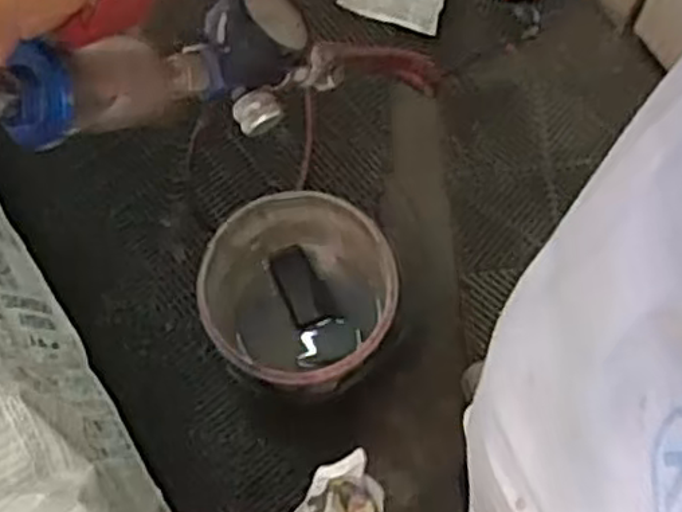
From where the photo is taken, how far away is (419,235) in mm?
1615

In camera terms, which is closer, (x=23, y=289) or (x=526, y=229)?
(x=23, y=289)

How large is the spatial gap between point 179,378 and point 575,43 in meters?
1.029

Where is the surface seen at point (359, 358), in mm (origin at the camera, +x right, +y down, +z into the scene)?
(27, 154, 1312)

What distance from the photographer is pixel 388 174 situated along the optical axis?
5.425 feet

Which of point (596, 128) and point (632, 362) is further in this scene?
point (596, 128)

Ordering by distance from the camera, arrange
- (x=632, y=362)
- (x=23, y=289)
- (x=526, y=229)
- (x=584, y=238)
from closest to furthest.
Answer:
(x=632, y=362), (x=584, y=238), (x=23, y=289), (x=526, y=229)

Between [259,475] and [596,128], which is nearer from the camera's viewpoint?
[259,475]

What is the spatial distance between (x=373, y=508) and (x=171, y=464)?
87.1 cm

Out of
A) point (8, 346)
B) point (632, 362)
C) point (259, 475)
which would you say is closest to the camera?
point (632, 362)

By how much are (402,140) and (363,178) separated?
0.360ft

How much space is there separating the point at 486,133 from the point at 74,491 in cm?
121.6

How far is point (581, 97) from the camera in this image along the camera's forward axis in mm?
1712

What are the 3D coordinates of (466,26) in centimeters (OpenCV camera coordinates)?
(25.5, -46.5, 178.8)

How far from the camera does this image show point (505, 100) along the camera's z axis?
1.728 m

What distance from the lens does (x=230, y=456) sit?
147.6 cm

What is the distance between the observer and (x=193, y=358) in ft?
5.154

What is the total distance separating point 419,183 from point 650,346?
1334mm

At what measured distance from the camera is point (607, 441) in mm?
344

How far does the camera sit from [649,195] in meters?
0.368

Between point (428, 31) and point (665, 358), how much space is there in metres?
1.543

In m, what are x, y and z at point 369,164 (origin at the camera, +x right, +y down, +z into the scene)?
(0.055, -0.172, 1.658)

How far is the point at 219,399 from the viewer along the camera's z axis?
1.508 m
